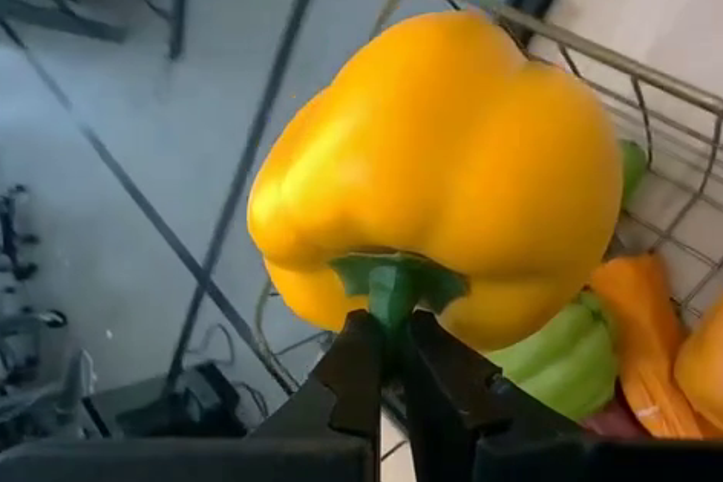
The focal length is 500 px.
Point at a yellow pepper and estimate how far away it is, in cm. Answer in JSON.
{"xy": [441, 164], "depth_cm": 8.2}
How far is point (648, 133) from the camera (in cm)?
25.3
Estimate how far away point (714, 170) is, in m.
0.244
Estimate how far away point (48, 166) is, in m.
3.055
